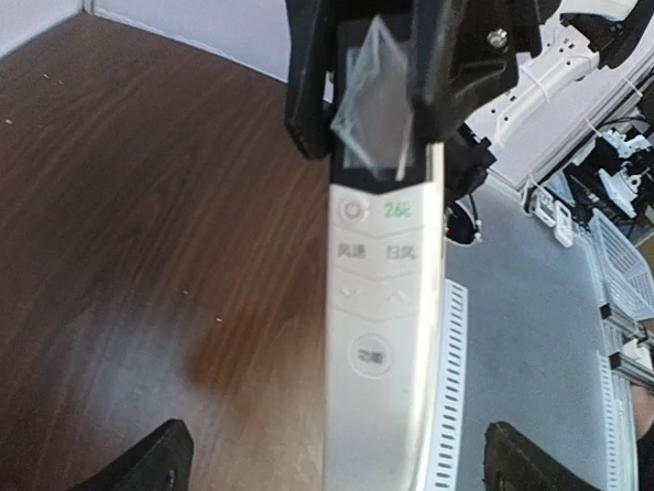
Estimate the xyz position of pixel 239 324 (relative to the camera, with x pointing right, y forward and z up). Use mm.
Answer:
(-84, 343, -75)

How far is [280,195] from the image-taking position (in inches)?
17.80

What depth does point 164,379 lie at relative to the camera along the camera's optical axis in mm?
286

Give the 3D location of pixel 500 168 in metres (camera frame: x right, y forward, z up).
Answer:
(0.354, 0.693, 0.158)

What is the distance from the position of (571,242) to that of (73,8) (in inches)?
45.41

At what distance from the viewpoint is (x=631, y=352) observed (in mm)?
567

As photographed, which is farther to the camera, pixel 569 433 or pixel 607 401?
pixel 607 401

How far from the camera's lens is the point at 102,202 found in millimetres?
353

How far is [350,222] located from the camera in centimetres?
9.8

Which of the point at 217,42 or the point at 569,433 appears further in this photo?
the point at 217,42

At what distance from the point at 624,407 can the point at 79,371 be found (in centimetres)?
81.9

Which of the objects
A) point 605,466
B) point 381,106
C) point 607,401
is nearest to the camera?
point 381,106

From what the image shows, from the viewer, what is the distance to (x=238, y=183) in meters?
0.438

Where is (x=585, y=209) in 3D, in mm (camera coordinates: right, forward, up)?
(725, 868, 105)

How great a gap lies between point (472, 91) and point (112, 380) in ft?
1.063

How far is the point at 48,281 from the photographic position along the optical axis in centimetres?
28.5

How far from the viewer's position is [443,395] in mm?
376

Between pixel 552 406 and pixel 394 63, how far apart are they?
0.525 metres

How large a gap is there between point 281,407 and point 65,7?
0.820 metres

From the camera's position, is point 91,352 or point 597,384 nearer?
point 91,352

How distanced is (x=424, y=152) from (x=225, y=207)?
35.3 cm

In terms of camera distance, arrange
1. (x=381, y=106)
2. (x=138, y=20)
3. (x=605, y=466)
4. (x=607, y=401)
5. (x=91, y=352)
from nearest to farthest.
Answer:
(x=381, y=106)
(x=91, y=352)
(x=605, y=466)
(x=607, y=401)
(x=138, y=20)

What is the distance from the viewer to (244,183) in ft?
1.453
